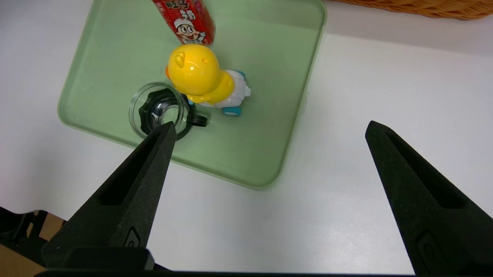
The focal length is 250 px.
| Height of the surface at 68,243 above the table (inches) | 10.7 |
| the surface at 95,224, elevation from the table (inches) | 10.5 |
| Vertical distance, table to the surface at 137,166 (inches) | 9.7 |
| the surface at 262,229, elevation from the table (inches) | 0.0 |
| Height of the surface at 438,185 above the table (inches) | 9.3 |
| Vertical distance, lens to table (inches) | 12.8 |
